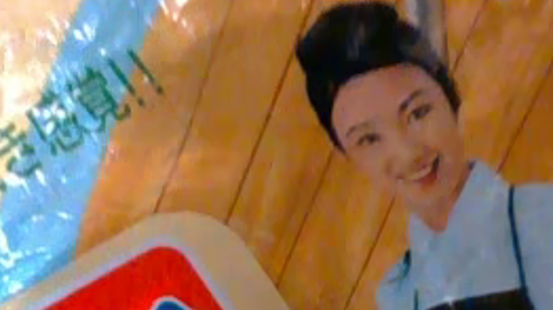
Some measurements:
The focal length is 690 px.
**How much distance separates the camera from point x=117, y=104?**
Approximately 8.4 cm

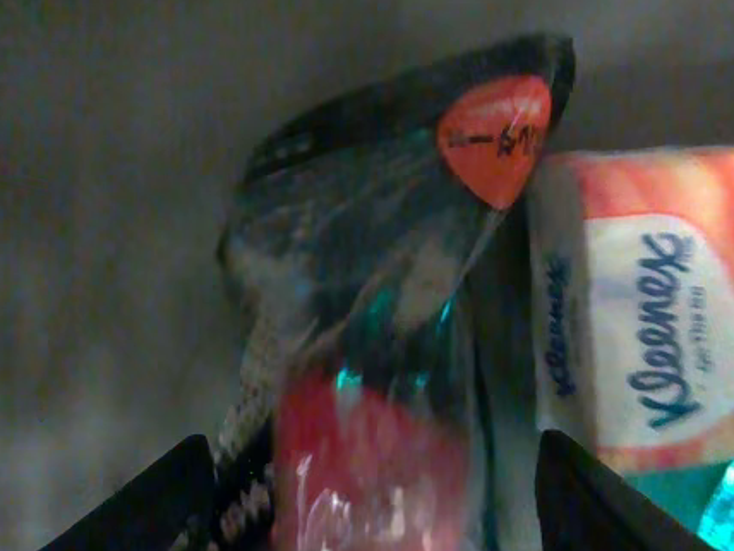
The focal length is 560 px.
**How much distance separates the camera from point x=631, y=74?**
Approximately 10.6 cm

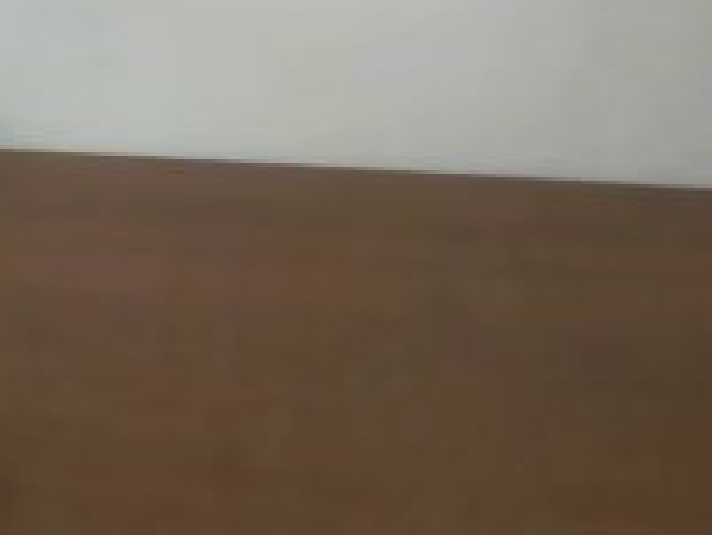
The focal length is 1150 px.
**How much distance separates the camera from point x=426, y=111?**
Approximately 62.9 cm

